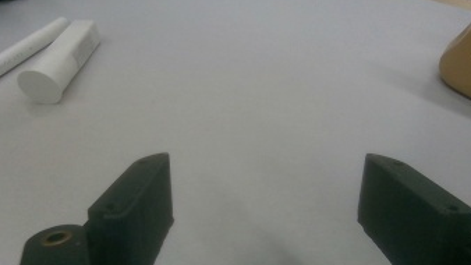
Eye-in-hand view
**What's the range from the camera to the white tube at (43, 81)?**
20 cm

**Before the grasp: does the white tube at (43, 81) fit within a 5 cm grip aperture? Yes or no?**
Yes

